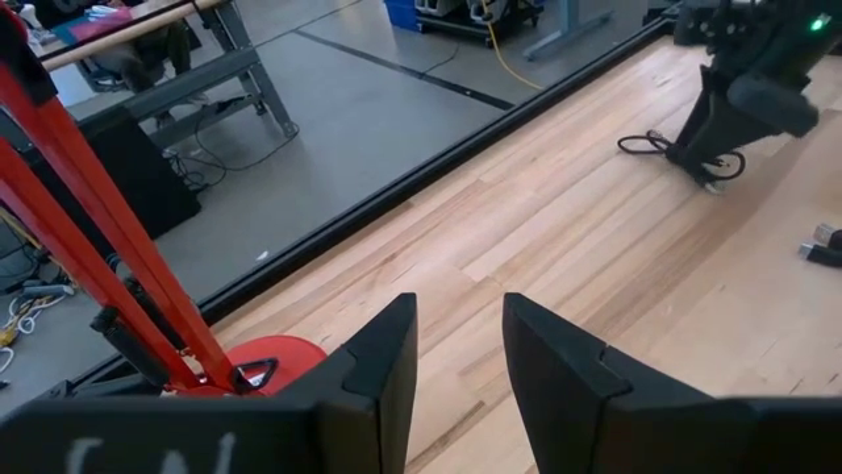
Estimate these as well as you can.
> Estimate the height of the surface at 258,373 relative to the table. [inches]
1.2
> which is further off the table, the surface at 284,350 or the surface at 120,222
surface at 120,222
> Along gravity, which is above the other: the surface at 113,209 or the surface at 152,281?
surface at 113,209
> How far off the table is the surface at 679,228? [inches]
0.0
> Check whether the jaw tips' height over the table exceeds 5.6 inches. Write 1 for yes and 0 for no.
1
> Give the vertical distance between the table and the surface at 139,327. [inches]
5.8
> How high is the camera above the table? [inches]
11.6
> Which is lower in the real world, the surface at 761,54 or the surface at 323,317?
surface at 323,317
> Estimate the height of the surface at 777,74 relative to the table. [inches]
4.2
